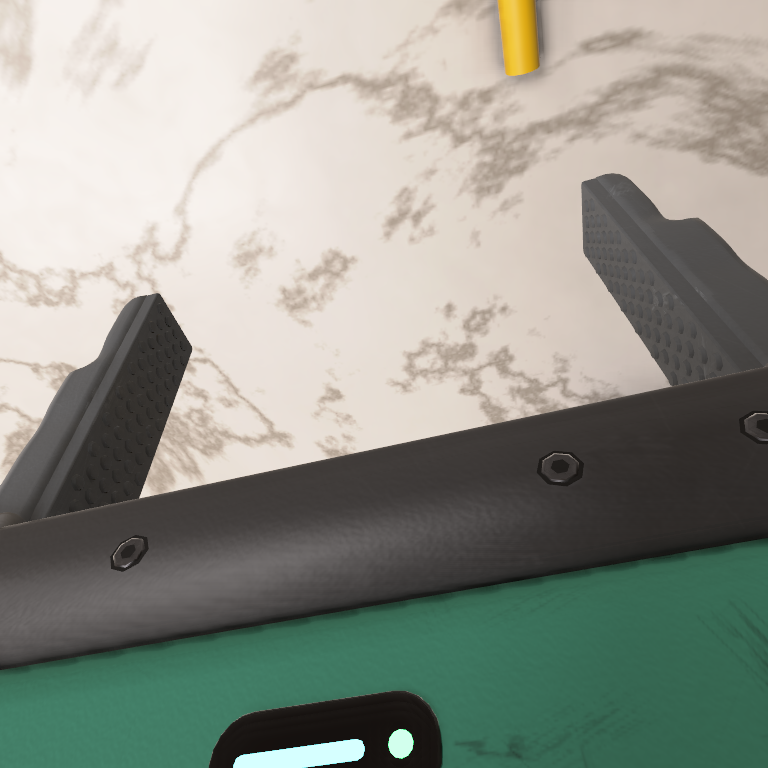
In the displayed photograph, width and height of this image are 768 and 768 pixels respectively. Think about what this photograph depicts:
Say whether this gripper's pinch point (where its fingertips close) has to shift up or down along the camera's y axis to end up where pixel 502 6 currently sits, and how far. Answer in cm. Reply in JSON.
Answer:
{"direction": "up", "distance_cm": 13.5}

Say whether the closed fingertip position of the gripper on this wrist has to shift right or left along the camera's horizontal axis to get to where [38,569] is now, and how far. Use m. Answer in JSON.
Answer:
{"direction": "left", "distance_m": 0.038}

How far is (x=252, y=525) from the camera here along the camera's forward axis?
0.065 meters

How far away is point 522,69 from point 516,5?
0.025 metres

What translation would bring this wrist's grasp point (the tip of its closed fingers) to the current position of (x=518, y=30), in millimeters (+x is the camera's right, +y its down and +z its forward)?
(63, -126, 99)

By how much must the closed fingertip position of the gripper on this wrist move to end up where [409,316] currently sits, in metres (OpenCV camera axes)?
(0.020, -0.014, 0.214)

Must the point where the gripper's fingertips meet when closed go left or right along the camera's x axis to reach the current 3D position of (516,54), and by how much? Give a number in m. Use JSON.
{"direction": "right", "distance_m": 0.064}

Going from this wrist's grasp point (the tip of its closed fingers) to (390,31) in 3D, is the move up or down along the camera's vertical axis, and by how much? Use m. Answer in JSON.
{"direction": "up", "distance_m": 0.133}

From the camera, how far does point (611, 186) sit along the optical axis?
12.8 cm

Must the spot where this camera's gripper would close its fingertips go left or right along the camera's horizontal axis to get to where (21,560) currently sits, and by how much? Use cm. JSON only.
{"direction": "left", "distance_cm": 4.1}

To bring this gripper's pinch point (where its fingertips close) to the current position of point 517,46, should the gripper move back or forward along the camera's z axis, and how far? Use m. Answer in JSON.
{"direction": "forward", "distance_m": 0.103}

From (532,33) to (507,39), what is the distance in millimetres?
11

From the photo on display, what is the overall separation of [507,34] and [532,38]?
0.011 m

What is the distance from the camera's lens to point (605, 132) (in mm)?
293

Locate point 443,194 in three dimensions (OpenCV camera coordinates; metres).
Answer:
(0.033, -0.105, 0.312)

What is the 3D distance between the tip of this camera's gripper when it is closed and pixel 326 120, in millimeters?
172

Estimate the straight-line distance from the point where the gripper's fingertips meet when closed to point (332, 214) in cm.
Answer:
18.1

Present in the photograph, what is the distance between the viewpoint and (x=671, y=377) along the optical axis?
104 mm

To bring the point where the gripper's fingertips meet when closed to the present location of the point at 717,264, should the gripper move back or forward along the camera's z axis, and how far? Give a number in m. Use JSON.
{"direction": "back", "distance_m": 0.051}

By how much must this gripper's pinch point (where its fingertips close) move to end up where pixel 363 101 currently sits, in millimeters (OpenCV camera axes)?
(-6, -110, 129)
